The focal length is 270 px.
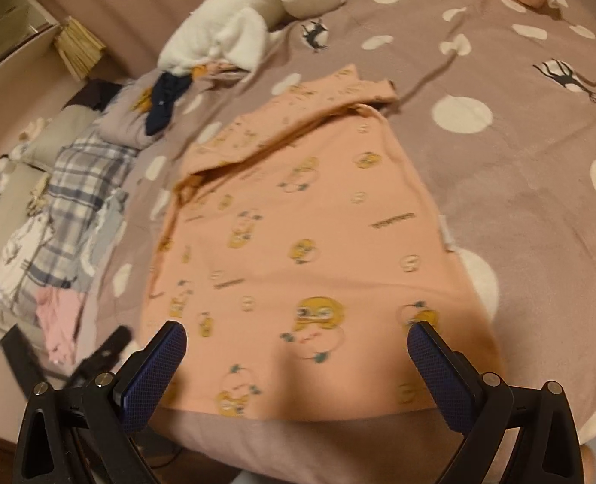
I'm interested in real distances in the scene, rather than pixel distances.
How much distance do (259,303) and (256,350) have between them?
0.038 meters

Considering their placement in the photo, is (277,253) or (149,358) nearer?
(149,358)

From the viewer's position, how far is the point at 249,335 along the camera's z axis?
0.200m

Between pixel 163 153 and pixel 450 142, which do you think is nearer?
pixel 450 142

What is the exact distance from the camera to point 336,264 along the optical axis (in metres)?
0.196

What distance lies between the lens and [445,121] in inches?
8.40

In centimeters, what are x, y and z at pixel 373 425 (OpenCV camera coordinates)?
(4.5, 10.9, 12.7)

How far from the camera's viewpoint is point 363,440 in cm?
12.5

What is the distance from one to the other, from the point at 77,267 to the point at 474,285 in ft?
2.676

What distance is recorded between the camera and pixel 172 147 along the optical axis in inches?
21.45

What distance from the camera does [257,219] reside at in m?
0.263

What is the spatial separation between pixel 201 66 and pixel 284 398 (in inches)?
29.67

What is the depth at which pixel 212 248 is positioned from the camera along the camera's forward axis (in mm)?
284

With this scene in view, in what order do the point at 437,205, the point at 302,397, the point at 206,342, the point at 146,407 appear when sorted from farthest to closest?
the point at 206,342 > the point at 437,205 > the point at 302,397 > the point at 146,407

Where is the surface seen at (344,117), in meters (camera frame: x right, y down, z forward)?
(0.052, -0.138, 0.270)

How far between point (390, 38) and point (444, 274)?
447 mm

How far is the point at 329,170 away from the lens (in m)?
0.251

